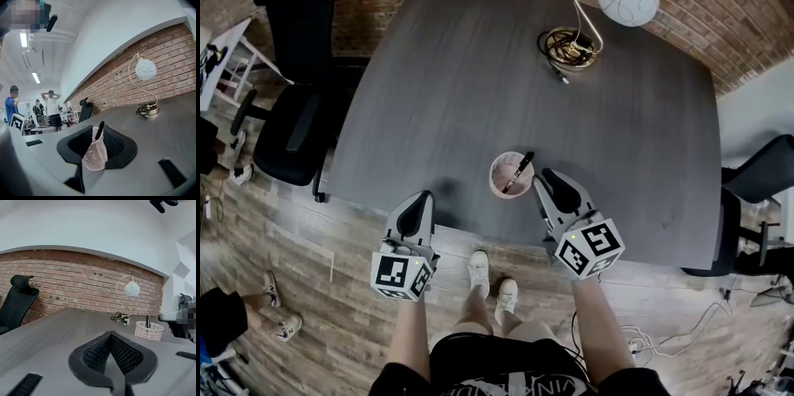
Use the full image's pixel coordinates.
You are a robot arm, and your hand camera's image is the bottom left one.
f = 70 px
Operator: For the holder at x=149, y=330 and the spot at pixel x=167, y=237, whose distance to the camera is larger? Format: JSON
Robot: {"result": "spot at pixel x=167, y=237"}
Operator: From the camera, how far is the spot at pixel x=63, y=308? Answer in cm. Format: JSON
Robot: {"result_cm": 83.1}
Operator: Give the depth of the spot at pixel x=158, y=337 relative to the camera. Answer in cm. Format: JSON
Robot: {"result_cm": 14.8}
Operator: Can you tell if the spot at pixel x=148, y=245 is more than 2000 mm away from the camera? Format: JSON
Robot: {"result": false}
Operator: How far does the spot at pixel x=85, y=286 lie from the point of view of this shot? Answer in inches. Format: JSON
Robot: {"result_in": 33.5}
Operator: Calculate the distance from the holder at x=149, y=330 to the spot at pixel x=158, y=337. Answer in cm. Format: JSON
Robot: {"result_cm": 4.1}
